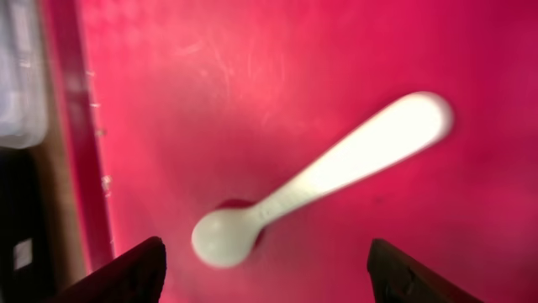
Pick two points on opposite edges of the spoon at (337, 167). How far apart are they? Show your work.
Real span ≈ 15.7 cm
Edge pixels: (197, 254), (445, 101)
Span in pixels = √((445 − 197)² + (254 − 101)²) = 291 px
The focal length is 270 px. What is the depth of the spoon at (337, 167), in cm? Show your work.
Depth = focal length × real span ÷ span in pixels = 270 × 15.7 ÷ 291 = 14.6 cm
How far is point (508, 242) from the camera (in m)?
0.110
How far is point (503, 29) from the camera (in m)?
0.099
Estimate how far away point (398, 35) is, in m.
0.113
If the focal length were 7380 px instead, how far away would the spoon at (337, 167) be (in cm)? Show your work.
Depth = focal length × real span ÷ span in pixels = 7380 × 15.7 ÷ 291 = 398.2 cm
